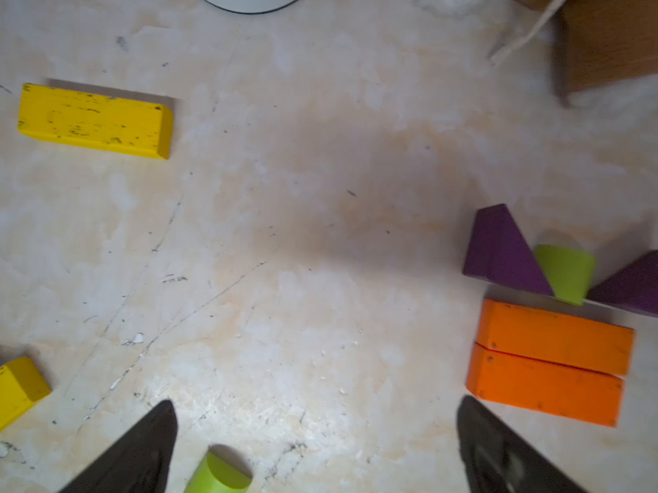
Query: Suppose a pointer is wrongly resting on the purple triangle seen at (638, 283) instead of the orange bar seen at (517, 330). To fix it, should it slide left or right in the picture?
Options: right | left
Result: left
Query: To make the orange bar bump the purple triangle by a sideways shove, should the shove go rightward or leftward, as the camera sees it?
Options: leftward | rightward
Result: rightward
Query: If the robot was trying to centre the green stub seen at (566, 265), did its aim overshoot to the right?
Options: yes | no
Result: no
